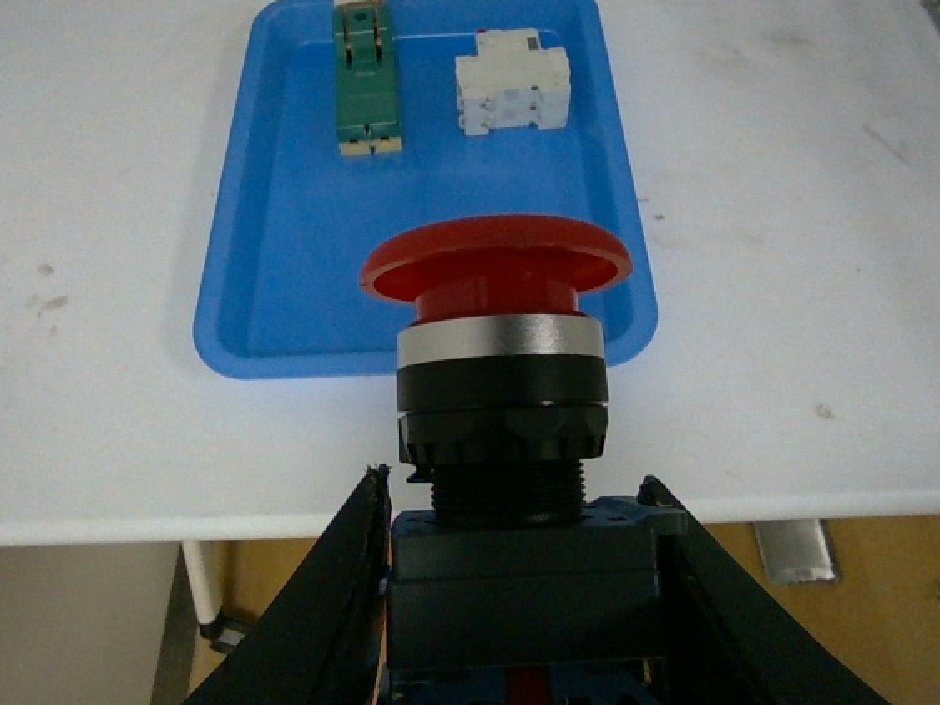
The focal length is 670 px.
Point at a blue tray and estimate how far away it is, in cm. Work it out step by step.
Pixel: (323, 274)
Edges: (221, 187), (628, 170)
Span in the image = sqrt((628 - 221)^2 + (187 - 170)^2) = 407 px
Physical span: about 26.1 cm
Depth = focal length * physical span / span in the image = 670 * 26.1 / 407 = 43.0 cm
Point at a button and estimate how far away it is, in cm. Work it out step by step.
Pixel: (498, 343)
Edges: (494, 215), (509, 525)
Span in the image = sqrt((509 - 494)^2 + (525 - 215)^2) = 310 px
Physical span: about 3.7 cm
Depth = focal length * physical span / span in the image = 670 * 3.7 / 310 = 8.0 cm
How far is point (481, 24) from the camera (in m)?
0.516
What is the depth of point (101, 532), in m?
0.366
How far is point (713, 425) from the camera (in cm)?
36.8
